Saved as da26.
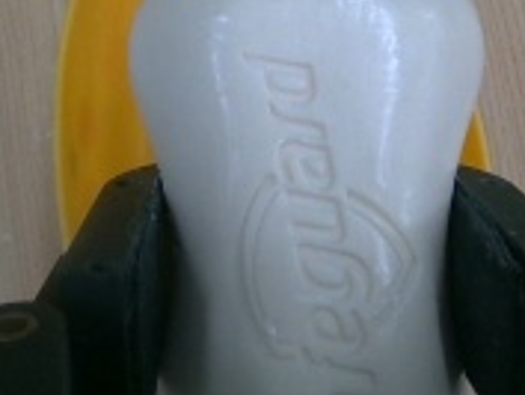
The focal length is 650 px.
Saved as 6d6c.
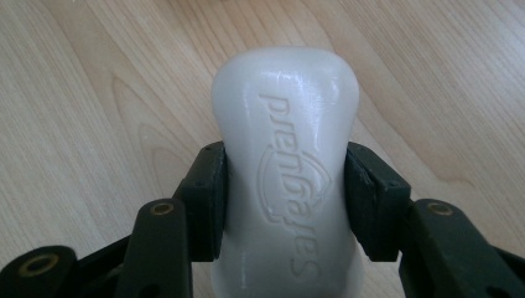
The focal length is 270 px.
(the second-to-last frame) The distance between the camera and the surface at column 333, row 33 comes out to 8.0 centimeters.
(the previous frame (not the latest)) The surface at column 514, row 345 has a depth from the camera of 7.3 centimeters.
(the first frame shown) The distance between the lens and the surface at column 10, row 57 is 16.3 centimeters.
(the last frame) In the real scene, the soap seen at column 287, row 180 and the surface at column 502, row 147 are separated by 13.9 centimeters, point to point.
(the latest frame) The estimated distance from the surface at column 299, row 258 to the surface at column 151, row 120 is 11.0 centimeters.
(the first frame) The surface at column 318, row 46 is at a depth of 7.9 centimeters.
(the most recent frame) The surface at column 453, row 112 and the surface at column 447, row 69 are 2.5 centimeters apart.
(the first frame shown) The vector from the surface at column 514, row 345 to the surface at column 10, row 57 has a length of 14.0 centimeters.
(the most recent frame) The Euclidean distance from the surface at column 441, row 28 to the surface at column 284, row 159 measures 14.1 centimeters.
